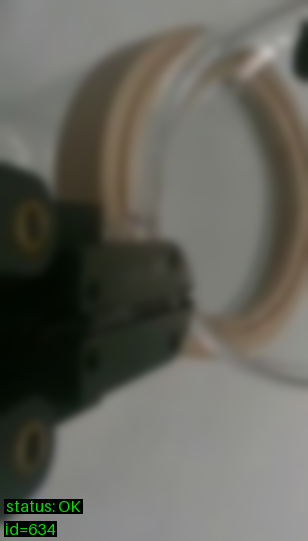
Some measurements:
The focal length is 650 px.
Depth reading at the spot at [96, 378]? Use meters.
0.085 meters

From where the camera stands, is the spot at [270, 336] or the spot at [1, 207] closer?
the spot at [1, 207]

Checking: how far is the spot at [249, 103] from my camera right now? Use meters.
0.168 meters

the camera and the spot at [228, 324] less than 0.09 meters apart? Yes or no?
no

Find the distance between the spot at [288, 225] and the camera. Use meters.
0.177 meters

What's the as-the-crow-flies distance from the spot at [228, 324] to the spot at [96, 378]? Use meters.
0.083 meters

